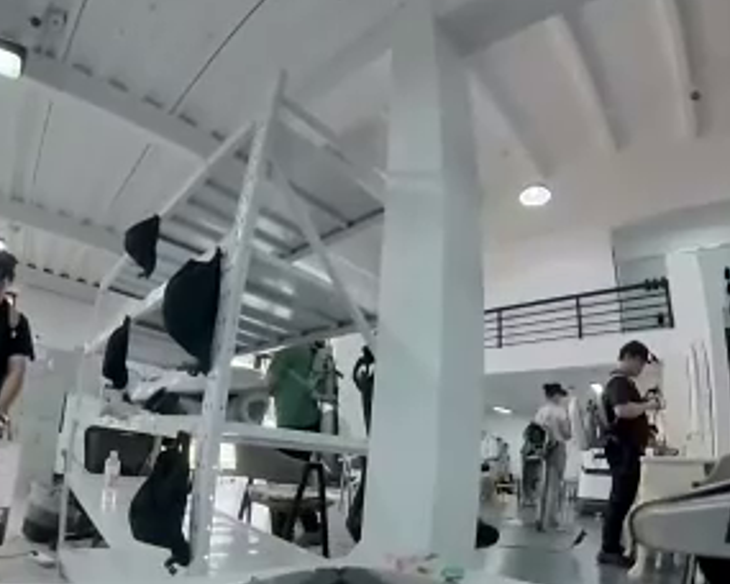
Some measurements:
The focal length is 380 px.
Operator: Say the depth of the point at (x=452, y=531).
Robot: Estimated at 32.1 inches.
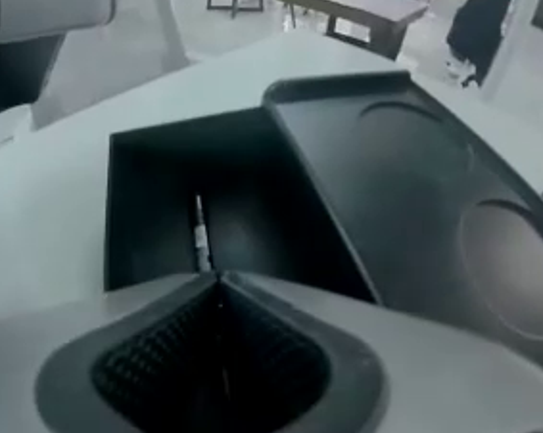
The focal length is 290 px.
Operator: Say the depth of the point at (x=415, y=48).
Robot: Estimated at 96.1 inches.
